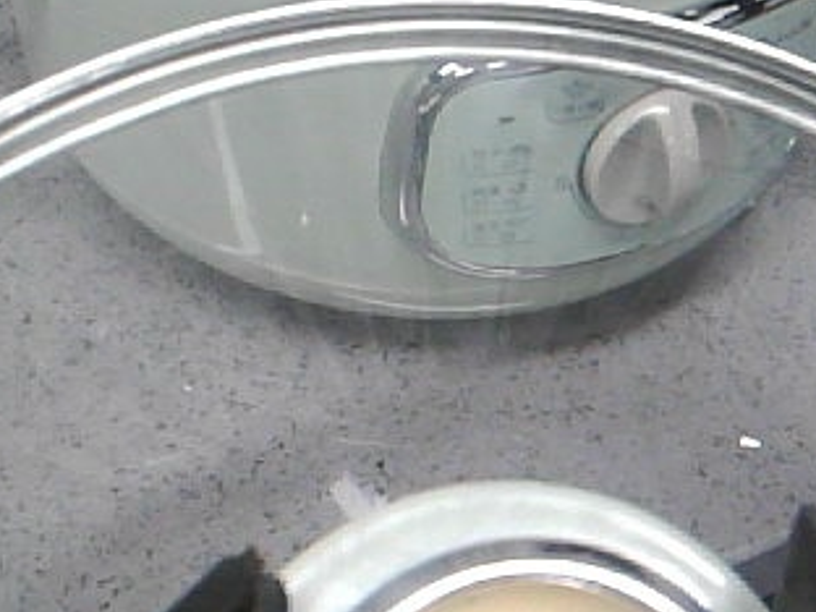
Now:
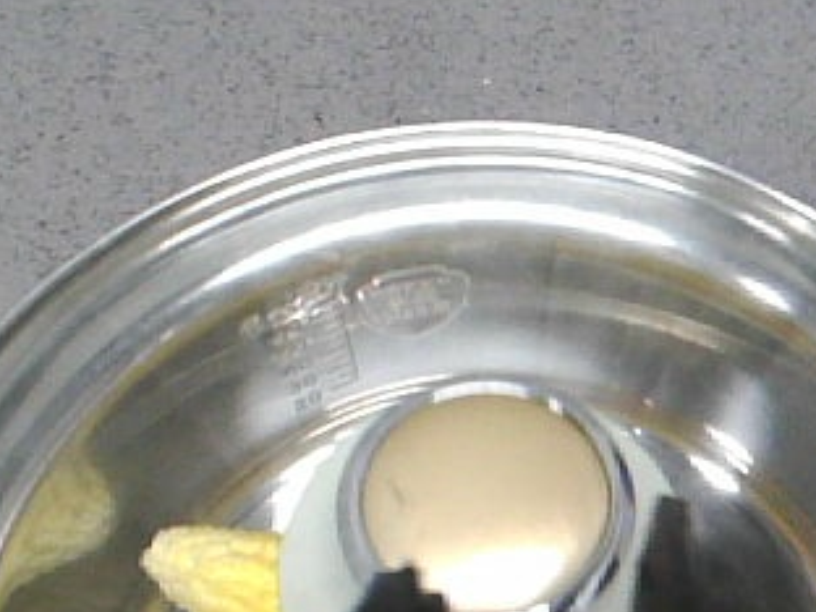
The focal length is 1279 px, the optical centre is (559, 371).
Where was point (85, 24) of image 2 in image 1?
out of view
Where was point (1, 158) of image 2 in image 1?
out of view
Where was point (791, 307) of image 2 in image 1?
out of view
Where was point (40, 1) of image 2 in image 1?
out of view
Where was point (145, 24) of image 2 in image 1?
out of view
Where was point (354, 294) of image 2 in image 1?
out of view
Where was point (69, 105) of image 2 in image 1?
out of view
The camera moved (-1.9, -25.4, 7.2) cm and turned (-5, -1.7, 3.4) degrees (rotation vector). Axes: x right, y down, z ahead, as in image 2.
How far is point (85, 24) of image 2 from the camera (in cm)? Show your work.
In image 1: out of view, so can't triangulate
Depth by eye: about 52.0 cm
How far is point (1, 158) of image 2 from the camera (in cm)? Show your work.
In image 1: out of view, so can't triangulate
Depth by eye: about 48.0 cm
